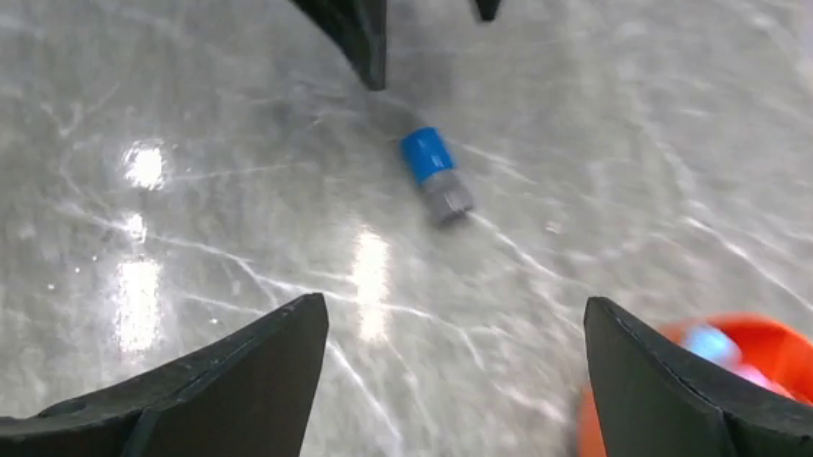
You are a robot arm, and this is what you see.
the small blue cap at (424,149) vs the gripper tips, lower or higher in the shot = higher
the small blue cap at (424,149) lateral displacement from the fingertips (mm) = left: 27
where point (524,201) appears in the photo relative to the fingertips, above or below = above
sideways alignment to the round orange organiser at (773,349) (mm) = right: 183
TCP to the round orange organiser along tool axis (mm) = 83
